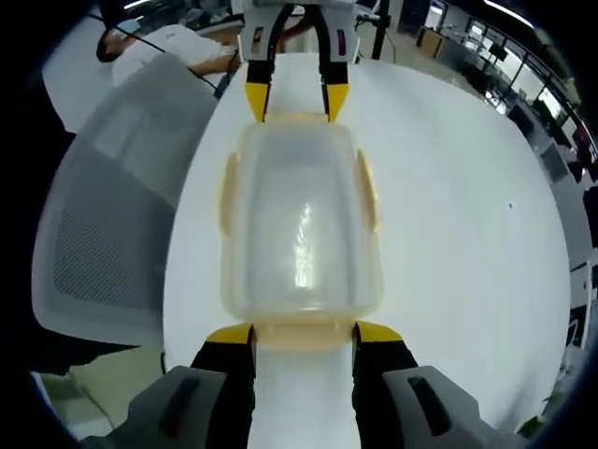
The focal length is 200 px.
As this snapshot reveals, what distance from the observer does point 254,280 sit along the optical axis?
164 mm

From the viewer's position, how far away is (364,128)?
0.898ft

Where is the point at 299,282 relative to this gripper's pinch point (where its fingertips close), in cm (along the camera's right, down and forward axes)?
(-1.4, -1.1, 3.6)

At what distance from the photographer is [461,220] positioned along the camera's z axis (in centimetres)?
21.9

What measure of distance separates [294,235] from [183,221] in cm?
15.3

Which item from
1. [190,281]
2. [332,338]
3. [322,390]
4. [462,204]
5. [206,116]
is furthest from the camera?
[206,116]

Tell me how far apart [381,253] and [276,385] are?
0.608ft

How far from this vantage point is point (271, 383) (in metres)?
0.16

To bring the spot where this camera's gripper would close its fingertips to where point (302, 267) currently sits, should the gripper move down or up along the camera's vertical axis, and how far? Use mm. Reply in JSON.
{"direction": "up", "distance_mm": 23}

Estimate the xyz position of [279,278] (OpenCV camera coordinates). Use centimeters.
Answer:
(-1.9, 4.1, 16.5)

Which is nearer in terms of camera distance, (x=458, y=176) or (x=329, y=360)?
(x=329, y=360)

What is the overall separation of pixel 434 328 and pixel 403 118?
34.5cm

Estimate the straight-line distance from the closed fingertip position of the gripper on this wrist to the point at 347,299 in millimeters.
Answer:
42

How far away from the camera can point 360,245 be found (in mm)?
181

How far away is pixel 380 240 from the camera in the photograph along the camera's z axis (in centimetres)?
21.1

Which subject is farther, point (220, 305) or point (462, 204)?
point (462, 204)

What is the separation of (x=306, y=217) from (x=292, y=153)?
0.08 meters

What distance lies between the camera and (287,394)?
0.508 feet

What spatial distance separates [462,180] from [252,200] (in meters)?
0.33

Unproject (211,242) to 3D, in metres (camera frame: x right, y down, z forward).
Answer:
(-0.105, 0.015, 0.214)

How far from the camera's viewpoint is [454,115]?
1.037 ft

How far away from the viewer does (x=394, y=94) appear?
32.3 cm

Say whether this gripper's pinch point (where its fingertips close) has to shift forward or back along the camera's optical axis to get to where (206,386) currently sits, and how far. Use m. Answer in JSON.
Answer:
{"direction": "back", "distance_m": 0.082}

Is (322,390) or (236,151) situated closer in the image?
(322,390)

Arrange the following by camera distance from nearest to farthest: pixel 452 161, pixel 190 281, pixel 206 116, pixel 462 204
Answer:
pixel 190 281 → pixel 462 204 → pixel 452 161 → pixel 206 116

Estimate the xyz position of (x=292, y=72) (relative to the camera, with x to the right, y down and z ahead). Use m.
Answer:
(-0.021, -0.361, 0.347)

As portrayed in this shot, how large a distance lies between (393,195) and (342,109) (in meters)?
0.18
